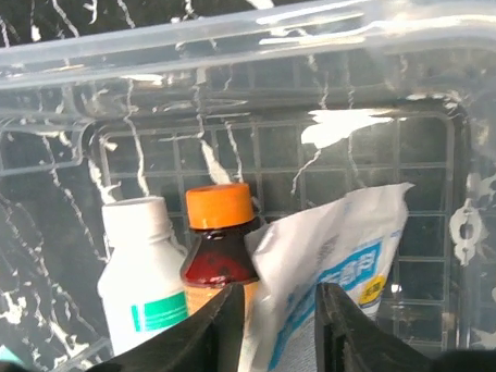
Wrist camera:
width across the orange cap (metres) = 0.018
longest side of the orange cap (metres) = 0.027
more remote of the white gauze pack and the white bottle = white bottle
